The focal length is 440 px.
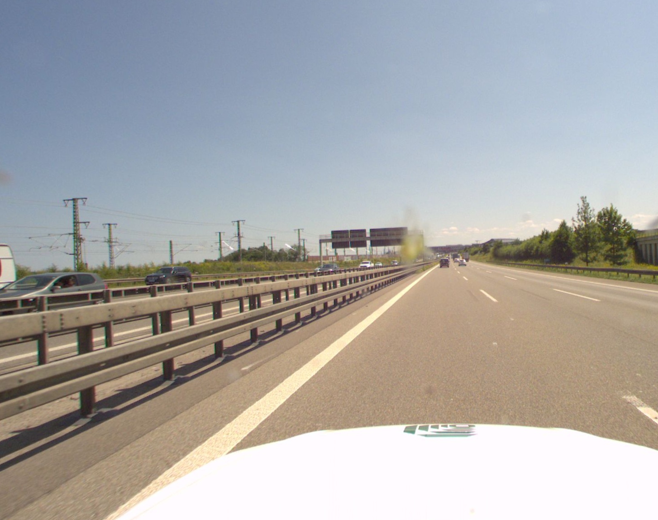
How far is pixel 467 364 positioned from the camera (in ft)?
20.2

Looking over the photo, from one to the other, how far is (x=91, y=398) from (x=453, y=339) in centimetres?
563

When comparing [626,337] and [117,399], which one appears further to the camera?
[626,337]

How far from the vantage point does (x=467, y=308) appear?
13288 mm

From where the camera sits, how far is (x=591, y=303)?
43.2 ft

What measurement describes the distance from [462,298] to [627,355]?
11473 mm

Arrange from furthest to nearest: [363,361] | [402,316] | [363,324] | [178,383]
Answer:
1. [402,316]
2. [363,324]
3. [363,361]
4. [178,383]

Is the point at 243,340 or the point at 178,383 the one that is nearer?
the point at 178,383

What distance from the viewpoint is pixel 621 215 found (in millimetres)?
45406

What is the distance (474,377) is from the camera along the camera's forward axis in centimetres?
542

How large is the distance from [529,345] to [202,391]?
517 centimetres

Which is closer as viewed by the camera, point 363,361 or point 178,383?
point 178,383

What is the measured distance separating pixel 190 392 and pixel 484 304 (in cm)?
1103

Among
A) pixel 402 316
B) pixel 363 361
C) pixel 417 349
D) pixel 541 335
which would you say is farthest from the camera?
pixel 402 316

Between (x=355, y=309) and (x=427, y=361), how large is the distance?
7.89 meters

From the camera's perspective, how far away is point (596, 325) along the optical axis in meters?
8.78

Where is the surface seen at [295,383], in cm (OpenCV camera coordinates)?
(-35, 154, 579)

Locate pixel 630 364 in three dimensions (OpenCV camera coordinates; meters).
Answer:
(4.23, 1.47, 5.40)

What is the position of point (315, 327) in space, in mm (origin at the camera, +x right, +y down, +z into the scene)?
(-223, 1584, 10754)

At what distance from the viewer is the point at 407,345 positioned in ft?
25.7

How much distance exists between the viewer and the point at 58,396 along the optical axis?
14.1 feet

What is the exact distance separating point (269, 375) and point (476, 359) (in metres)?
3.00

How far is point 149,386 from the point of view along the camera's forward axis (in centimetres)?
620
